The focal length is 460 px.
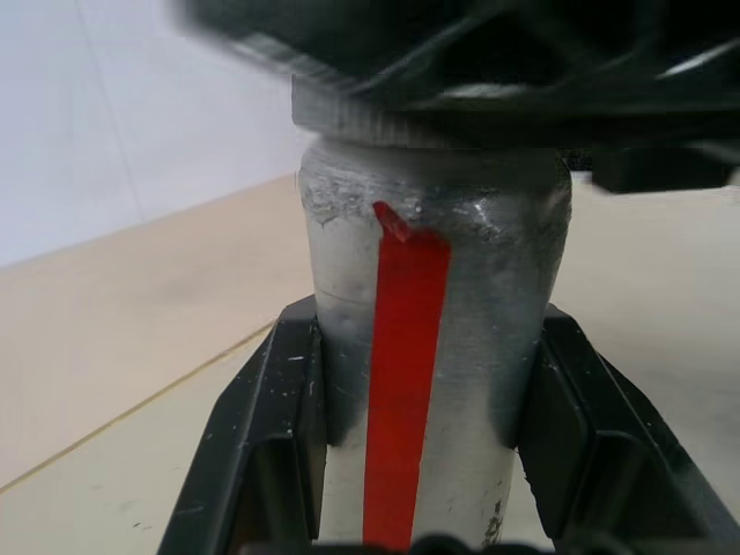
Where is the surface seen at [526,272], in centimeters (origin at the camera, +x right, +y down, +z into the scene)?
(2.1, -0.1, 6.2)

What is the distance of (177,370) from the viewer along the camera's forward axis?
30.5 centimetres

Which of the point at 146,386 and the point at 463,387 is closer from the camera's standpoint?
the point at 463,387

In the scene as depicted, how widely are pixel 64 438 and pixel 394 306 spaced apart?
0.275m

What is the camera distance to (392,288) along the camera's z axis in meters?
0.062

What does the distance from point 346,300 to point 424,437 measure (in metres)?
0.026

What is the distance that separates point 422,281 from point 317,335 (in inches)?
0.93

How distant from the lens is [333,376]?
0.076 meters

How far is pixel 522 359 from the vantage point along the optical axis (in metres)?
0.070

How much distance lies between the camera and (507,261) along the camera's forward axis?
0.060 m

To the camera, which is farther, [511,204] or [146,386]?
[146,386]

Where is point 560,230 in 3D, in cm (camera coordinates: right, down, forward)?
(2.6, -0.7, 6.3)

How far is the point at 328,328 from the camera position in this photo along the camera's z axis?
2.87 inches

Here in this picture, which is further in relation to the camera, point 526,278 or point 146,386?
point 146,386

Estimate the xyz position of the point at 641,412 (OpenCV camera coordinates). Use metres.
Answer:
(0.037, 0.019, 0.063)

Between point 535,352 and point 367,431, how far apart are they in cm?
3.0

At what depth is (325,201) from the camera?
0.064m

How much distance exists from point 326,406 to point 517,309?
0.037m

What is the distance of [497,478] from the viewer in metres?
0.083

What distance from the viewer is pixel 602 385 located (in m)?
0.066
